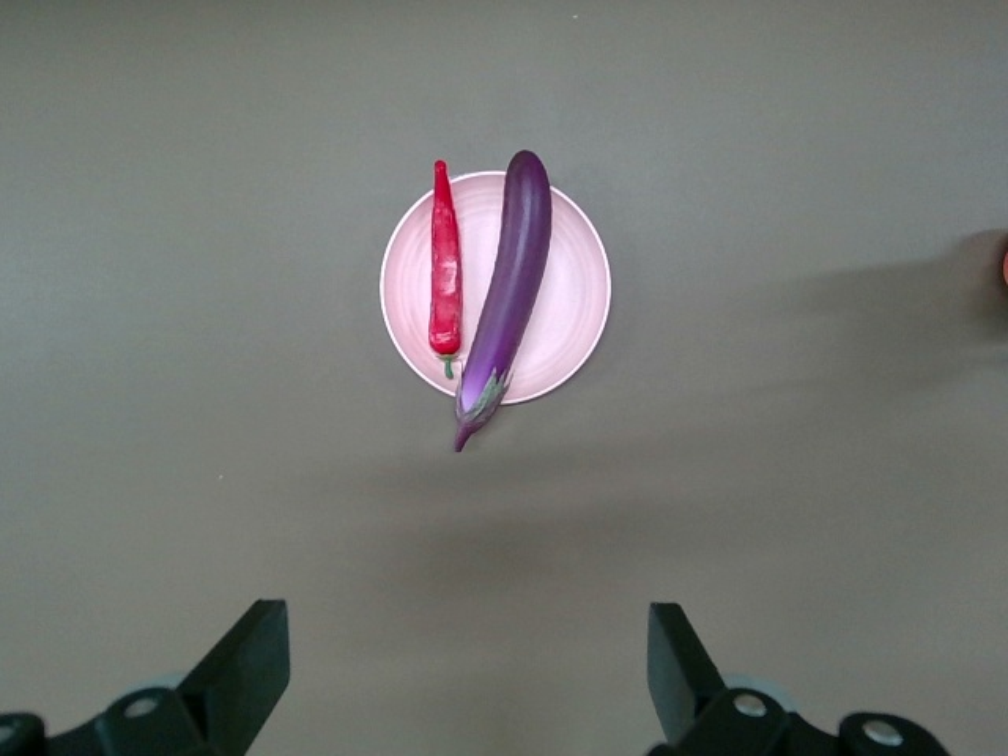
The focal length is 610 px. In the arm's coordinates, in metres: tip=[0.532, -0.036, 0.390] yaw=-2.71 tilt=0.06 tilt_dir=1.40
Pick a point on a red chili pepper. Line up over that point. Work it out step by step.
Red chili pepper: at (446, 260)
Going straight down, the gripper lands at: (513, 395)
Offset right in the picture ≈ -0.053 m
Offset up in the picture ≈ 0.117 m
Picture right, in the arm's axes = (cos(yaw), sin(yaw)) = (cos(-2.71), sin(-2.71)) = (-0.908, -0.418)
Picture up, in the arm's axes = (-sin(yaw), cos(yaw)) = (0.418, -0.908)
Move = offset right · picture right + offset up · picture up = -0.053 · (-0.908, -0.418) + 0.117 · (0.418, -0.908) = (0.097, -0.084) m
Target = tip + move = (0.532, -0.036) + (0.097, -0.084) = (0.629, -0.120) m
Distance to move = √(0.097² + (-0.084)²) = 0.128 m
Lined up already (within 0.02 m)? 0.128 ≥ 0.02, so no
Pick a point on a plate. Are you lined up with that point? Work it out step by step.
Plate: at (564, 329)
Going straight down, the gripper lands at: (513, 395)
Offset right in the picture ≈ 0.047 m
Offset up in the picture ≈ 0.056 m
Picture right, in the arm's axes = (cos(yaw), sin(yaw)) = (cos(-2.71), sin(-2.71)) = (-0.908, -0.418)
Picture up, in the arm's axes = (-sin(yaw), cos(yaw)) = (0.418, -0.908)
Move = offset right · picture right + offset up · picture up = 0.047 · (-0.908, -0.418) + 0.056 · (0.418, -0.908) = (-0.019, -0.070) m
Target = tip + move = (0.532, -0.036) + (-0.019, -0.070) = (0.513, -0.106) m
Distance to move = √((-0.019)² + (-0.070)²) = 0.073 m
Lined up (within 0.02 m)? 0.073 ≥ 0.02, so no
